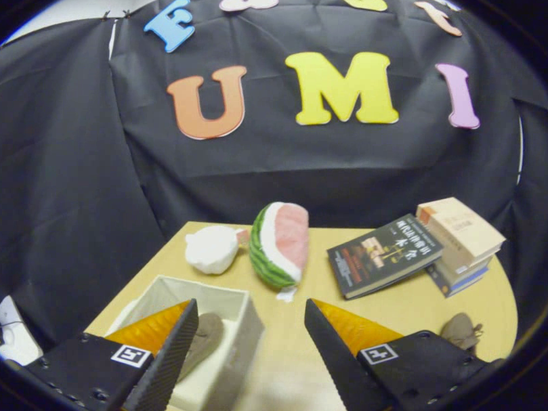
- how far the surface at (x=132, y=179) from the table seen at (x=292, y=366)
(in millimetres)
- The distance separating the surface at (x=132, y=179) and the table seen at (x=292, y=366) is roughly 1022 mm.
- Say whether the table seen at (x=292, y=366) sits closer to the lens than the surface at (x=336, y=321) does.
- No
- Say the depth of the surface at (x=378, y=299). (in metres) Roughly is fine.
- The distance between the lens and the surface at (x=378, y=299) is 0.41 m.
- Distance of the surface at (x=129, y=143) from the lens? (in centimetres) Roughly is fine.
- From the viewpoint of this photo, the surface at (x=129, y=143) is 82 cm away.
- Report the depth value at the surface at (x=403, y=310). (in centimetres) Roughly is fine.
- The depth of the surface at (x=403, y=310) is 36 cm.
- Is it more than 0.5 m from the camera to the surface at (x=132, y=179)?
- Yes
